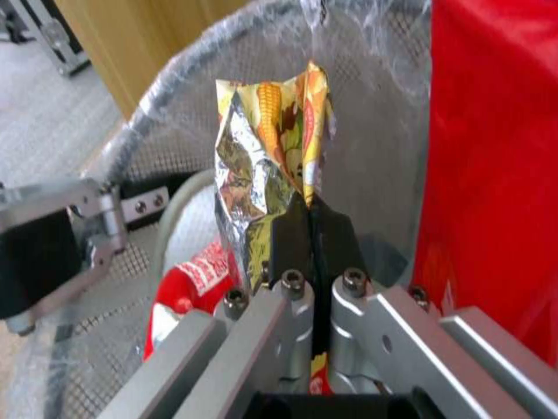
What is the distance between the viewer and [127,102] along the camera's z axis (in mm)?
412

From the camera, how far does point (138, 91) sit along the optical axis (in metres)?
0.418
